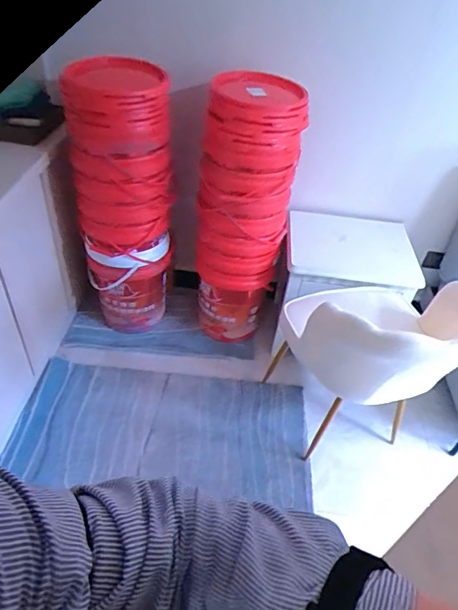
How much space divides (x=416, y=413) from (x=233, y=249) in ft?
2.938

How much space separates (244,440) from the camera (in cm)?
153.1

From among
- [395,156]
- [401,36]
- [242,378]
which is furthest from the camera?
[242,378]

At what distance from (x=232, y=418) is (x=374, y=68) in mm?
1179

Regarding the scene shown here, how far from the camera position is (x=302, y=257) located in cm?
163.8

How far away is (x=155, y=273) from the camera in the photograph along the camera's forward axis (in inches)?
63.44

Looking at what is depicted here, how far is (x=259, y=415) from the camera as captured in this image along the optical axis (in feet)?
5.232

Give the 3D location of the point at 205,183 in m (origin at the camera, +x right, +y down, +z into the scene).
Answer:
(-0.072, -0.372, 1.351)

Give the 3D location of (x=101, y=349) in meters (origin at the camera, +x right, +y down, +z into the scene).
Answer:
(-0.513, 0.177, 1.770)

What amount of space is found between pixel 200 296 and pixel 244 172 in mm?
558

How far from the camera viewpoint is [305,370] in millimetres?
1651

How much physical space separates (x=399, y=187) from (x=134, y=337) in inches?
46.38

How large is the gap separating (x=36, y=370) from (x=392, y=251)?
1.355 meters

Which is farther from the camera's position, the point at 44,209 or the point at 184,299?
the point at 184,299

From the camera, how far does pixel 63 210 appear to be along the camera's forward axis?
1.568m

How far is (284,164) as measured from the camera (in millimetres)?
1313

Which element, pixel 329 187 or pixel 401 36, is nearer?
pixel 401 36

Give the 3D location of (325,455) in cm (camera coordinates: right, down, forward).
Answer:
(34.0, 52.9, 155.1)

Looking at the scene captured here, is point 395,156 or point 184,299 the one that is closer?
point 395,156

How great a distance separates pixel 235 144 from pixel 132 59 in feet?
1.628

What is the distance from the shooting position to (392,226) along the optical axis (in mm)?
1630

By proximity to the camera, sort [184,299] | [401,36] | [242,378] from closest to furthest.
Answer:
[401,36] → [242,378] → [184,299]

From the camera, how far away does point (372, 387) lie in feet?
3.719
